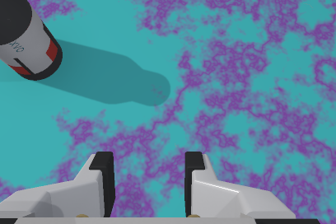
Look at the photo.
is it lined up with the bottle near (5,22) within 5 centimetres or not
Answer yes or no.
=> no
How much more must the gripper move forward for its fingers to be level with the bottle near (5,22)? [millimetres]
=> 90
